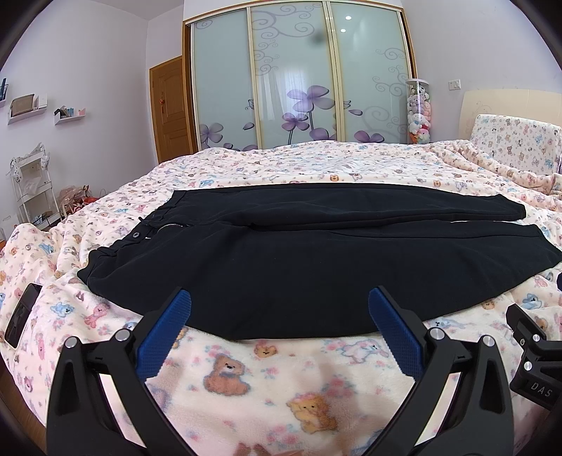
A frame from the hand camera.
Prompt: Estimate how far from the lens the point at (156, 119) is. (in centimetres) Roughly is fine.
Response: 260

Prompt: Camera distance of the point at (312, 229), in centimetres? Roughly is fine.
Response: 32

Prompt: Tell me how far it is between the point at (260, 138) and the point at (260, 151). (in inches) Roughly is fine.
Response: 41

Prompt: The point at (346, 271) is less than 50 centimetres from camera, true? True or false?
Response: True.

